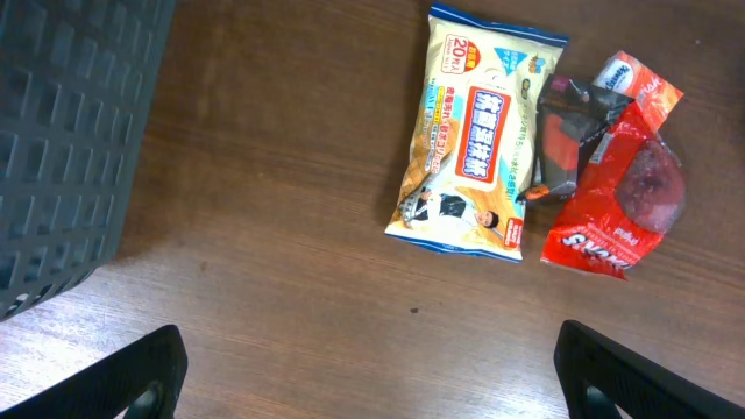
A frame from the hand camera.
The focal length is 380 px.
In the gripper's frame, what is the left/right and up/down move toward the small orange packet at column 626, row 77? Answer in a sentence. To center the small orange packet at column 626, row 77 on the tool axis, the gripper moves 0.241 m right and 0.029 m up.
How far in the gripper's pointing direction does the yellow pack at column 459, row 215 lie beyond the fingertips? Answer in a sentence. Ignoring sideways offset, the yellow pack at column 459, row 215 is ahead of the fingertips along the approach axis by 0.241 m.
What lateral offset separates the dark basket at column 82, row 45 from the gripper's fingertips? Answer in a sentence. I need to move sideways to line up with the dark basket at column 82, row 45, and the move is 0.195 m left.
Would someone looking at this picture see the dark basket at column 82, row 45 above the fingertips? Yes.
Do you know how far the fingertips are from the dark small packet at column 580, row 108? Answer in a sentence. The straight-line distance between the gripper tips and the dark small packet at column 580, row 108 is 0.354 m.
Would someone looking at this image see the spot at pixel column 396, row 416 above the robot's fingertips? No.
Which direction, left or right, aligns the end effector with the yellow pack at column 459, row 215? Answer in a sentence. To bring the tool in line with the yellow pack at column 459, row 215, nudge it right.
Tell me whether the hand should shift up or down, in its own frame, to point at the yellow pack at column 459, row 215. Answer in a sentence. In the gripper frame, pointing straight at the yellow pack at column 459, row 215 requires the gripper to move down.
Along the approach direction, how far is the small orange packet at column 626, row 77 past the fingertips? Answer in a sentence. The fingertips would draw even with the small orange packet at column 626, row 77 after a forward move of 0.306 m.
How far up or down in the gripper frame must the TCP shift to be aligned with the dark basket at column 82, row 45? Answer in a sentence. Measured in the wrist cam image, the dark basket at column 82, row 45's vertical distance from the end effector's aim line is 0.061 m up.
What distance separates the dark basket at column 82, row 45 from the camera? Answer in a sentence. The distance between the lens and the dark basket at column 82, row 45 is 0.250 m.
